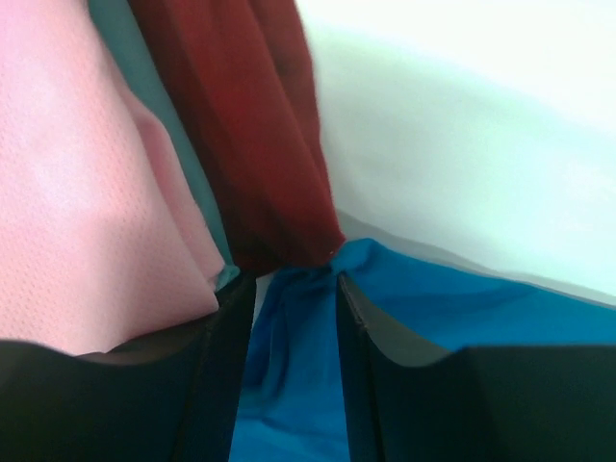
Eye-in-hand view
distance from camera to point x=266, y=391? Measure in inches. 6.5 inches
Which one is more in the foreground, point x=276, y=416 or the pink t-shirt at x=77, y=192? the pink t-shirt at x=77, y=192
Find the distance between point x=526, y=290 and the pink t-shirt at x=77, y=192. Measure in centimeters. 17.7 centimeters
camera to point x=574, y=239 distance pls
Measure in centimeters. 16.9 centimeters
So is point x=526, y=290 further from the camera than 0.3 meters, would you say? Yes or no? no
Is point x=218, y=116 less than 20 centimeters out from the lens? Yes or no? yes
